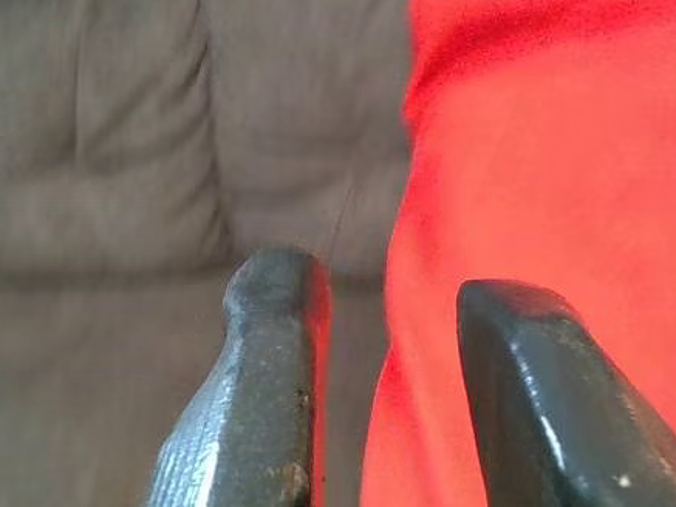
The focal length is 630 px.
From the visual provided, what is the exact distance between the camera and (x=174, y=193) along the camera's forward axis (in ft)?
2.044

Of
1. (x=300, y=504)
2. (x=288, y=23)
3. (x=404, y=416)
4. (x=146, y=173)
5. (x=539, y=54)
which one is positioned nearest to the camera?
(x=300, y=504)

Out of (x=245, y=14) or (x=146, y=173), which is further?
(x=146, y=173)

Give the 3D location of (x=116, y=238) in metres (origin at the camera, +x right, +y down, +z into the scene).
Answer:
(-0.224, -0.015, 0.638)

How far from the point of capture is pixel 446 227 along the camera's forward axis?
15.96 inches

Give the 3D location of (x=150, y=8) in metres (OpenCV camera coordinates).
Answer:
(-0.167, -0.219, 0.563)

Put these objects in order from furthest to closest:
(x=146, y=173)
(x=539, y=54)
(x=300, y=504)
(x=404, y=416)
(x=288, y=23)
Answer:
(x=146, y=173) > (x=288, y=23) > (x=539, y=54) > (x=404, y=416) > (x=300, y=504)

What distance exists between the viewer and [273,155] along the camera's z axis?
0.582m

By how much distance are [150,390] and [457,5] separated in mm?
401

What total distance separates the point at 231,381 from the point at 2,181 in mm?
658

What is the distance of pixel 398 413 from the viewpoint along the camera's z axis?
14.03 inches

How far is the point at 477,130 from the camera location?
42.5 cm

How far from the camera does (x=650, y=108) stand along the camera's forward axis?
0.398 meters

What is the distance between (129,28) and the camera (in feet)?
1.869

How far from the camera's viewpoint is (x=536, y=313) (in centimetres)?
7.6

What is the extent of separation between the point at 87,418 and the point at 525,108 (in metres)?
0.426

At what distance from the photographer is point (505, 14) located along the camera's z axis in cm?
43.3

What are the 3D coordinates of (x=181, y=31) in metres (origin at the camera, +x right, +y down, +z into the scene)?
(-0.140, -0.199, 0.566)

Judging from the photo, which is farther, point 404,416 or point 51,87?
point 51,87

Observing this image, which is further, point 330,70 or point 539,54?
point 330,70

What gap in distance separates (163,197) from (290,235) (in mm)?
133

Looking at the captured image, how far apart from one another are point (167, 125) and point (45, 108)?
0.384ft

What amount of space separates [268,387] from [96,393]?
54.1 cm
